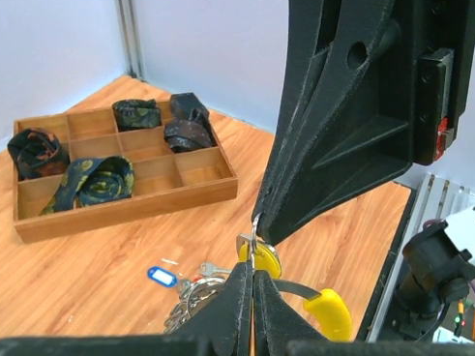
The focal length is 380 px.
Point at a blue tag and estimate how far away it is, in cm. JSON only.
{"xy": [162, 276], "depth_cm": 56.1}
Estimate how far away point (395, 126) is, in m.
0.164
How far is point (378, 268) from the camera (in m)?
0.610
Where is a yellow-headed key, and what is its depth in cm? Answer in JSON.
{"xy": [265, 256], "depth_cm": 16.5}
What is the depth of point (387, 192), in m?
0.724
